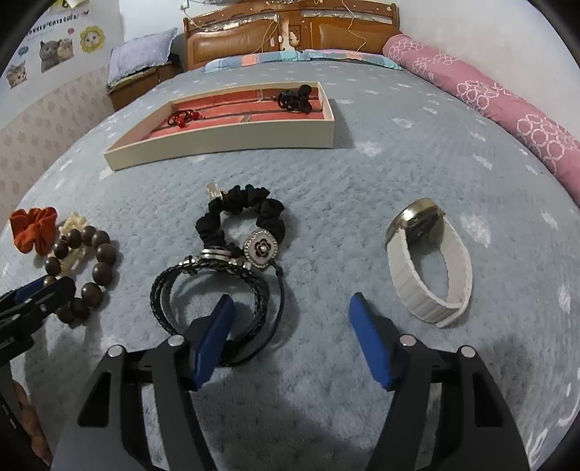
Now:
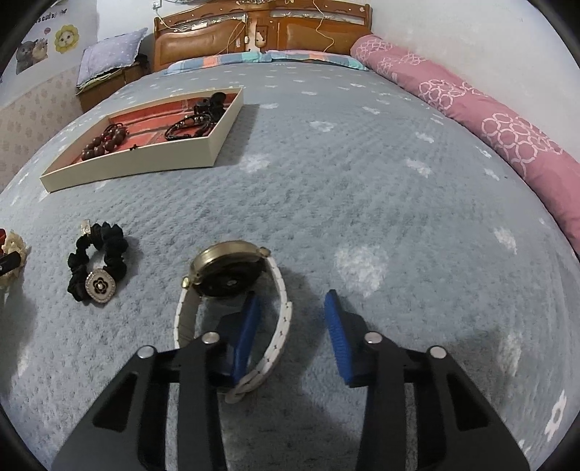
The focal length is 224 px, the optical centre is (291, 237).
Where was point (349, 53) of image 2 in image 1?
[381, 52]
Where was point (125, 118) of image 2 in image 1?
[191, 104]
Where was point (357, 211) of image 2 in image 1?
[460, 190]
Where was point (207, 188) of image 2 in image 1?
[339, 165]
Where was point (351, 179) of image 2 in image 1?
[447, 167]
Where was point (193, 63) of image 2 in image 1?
[231, 61]
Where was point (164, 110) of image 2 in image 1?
[237, 98]
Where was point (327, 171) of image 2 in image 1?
[427, 160]
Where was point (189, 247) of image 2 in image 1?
[349, 212]
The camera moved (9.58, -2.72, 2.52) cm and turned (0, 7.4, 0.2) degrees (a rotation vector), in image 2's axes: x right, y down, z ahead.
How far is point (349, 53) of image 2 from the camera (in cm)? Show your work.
Same point in image 1: (381, 52)
Lens distortion: too large to triangulate
Depth ≈ 121.5 cm
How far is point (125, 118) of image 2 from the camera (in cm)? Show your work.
Same point in image 1: (191, 104)
Lens distortion: too large to triangulate
Depth ≈ 33.5 cm
